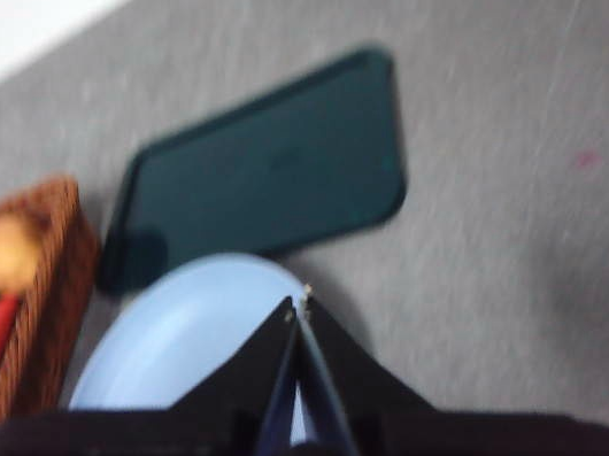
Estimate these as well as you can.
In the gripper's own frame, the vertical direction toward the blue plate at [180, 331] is down.
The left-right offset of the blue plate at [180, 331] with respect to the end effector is 7.9 cm to the left.
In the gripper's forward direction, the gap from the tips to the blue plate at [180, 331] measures 18.8 cm.
